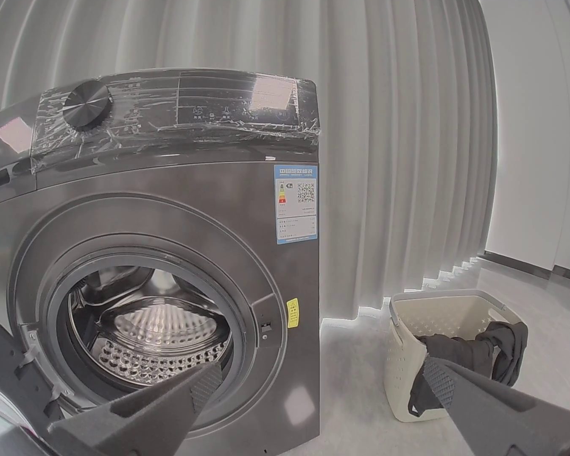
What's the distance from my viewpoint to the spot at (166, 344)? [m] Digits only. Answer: 0.509
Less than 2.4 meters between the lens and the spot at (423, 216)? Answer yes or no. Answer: yes
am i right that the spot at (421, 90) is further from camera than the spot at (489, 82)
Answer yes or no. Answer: no
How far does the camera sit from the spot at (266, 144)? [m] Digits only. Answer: 0.282
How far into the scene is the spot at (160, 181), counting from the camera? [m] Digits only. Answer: 0.248
